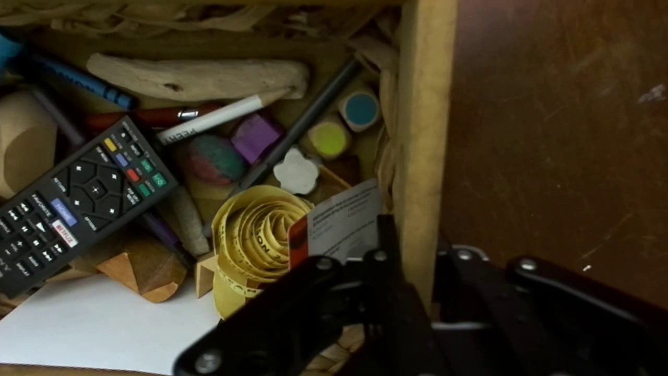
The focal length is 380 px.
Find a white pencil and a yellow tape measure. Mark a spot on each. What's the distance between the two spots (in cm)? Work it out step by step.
White pencil: at (256, 102), depth ~ 21.2 cm
Yellow tape measure: at (256, 215), depth ~ 20.9 cm
Offset in the image plane ~ 6.3 cm
Depth offset = 21.2 - 20.9 = 0.3 cm
Total distance = sqrt(offset in the image plane**2 + depth offset**2) = sqrt(6.3**2 + 0.3**2) = 6.3 cm
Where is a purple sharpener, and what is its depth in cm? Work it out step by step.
Position in the image: (258, 132)
Opposite edges: (239, 152), (269, 120)
Size in pixels = sqrt((269 - 239)**2 + (152 - 120)**2) = 44 px
Physical size ~ 2.5 cm
Depth = focal length * physical size / size in pixels = 380 * 2.5 / 44 = 21.6 cm
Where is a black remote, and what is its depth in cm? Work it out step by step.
Position in the image: (112, 179)
Opposite edges: (44, 174), (94, 244)
Size in pixels = sqrt((94 - 44)**2 + (244 - 174)**2) = 86 px
Physical size ~ 4.4 cm
Depth = focal length * physical size / size in pixels = 380 * 4.4 / 86 = 19.4 cm
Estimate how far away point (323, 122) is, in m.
0.217
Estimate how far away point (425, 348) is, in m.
0.078
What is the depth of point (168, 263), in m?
0.234
